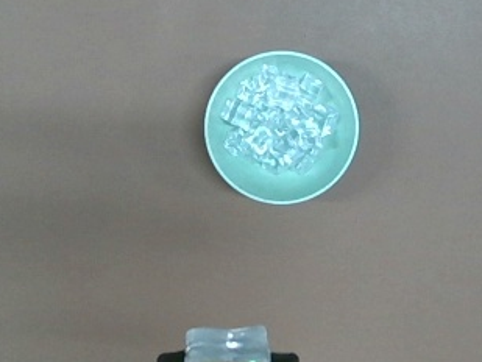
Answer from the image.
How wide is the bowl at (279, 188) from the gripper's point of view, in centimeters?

13.7 centimeters

